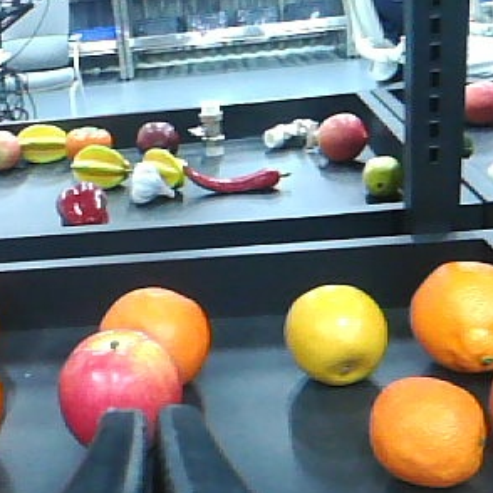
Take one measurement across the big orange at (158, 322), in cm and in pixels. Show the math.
True span ≈ 9.1 cm
Endpoints: (119, 297), (208, 355)
Apparent span = √((208 − 119)² + (355 − 297)²) = 106 px
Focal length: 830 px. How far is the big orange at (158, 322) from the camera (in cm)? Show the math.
Distance from the camera = focal length × true span ÷ apparent span = 830 × 9.1 ÷ 106 = 71.3 cm
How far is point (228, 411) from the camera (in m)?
0.689
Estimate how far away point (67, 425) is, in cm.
62.8
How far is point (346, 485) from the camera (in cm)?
58.0
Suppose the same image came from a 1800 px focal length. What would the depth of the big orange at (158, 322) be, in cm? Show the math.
Distance from the camera = focal length × true span ÷ apparent span = 1800 × 9.1 ÷ 106 = 154.5 cm
